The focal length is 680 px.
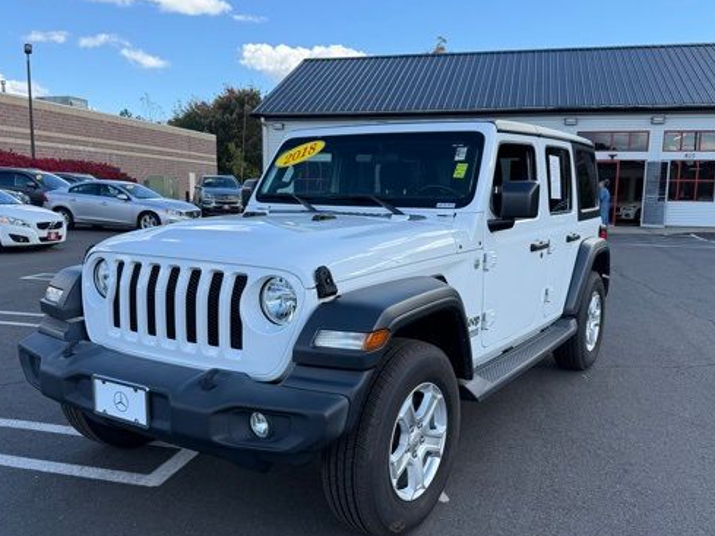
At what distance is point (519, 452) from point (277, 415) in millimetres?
2117

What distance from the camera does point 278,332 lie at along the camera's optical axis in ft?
9.04

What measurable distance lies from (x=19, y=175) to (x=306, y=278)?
21.4m

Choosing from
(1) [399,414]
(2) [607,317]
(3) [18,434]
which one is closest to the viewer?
(1) [399,414]

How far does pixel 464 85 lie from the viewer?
26759 millimetres

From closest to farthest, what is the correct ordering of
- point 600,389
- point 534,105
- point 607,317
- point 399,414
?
point 399,414 < point 600,389 < point 607,317 < point 534,105

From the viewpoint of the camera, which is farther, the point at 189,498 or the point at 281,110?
the point at 281,110

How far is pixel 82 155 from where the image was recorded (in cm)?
3926

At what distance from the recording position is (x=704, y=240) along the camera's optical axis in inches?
820

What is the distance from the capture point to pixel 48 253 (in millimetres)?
14279

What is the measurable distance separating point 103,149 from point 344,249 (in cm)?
4166

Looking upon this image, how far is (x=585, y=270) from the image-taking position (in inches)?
216

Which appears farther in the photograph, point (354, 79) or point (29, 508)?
point (354, 79)

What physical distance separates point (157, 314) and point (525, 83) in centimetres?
2545

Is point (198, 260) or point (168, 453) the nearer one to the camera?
point (198, 260)

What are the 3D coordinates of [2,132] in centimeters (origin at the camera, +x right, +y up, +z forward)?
(-1721, 657, 3330)

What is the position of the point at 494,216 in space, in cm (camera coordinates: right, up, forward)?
(80, 30, 396)

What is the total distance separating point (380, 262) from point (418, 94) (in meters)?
24.4

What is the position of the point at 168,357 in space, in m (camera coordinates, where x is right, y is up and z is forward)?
(-0.84, -0.40, 3.01)

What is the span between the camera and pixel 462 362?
11.5 ft

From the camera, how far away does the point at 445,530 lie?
10.5ft

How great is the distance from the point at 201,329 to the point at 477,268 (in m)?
1.65

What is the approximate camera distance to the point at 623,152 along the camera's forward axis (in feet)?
81.4
